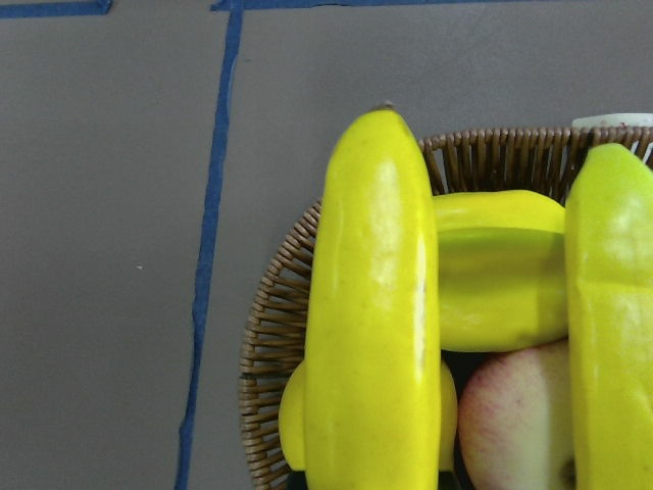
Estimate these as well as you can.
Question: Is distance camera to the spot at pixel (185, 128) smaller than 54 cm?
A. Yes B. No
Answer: A

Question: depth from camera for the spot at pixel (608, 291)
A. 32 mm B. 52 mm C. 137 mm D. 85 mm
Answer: C

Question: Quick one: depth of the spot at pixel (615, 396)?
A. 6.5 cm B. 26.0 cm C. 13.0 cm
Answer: C

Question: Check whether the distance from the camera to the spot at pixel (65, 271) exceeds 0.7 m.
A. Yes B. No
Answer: B

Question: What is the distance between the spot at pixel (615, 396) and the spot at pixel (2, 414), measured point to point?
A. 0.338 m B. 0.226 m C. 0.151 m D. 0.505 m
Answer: A

